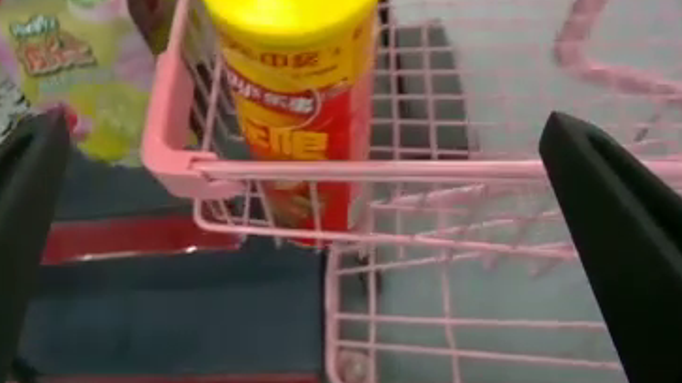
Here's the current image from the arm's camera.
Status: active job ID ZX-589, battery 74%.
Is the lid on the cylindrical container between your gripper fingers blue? No, the lid is yellow.
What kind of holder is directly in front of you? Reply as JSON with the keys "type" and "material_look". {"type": "open basket or rack", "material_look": "coated wire grid"}
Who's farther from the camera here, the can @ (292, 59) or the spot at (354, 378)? spot at (354, 378)
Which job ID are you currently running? ZX-589
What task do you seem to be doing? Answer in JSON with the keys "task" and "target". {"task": "picking up or placing an item at a wire basket", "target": "red and yellow cylindrical container"}
